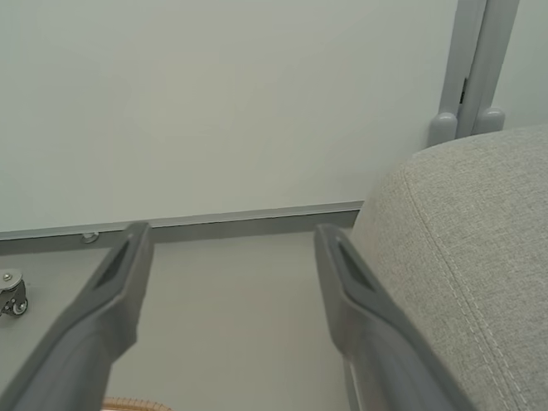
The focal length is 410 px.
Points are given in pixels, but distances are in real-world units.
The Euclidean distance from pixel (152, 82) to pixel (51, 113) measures 17 centimetres.
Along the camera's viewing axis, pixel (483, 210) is 31 centimetres out.
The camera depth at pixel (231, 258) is 76 centimetres.
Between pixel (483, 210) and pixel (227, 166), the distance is 44 centimetres.
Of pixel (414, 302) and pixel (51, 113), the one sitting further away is pixel (51, 113).
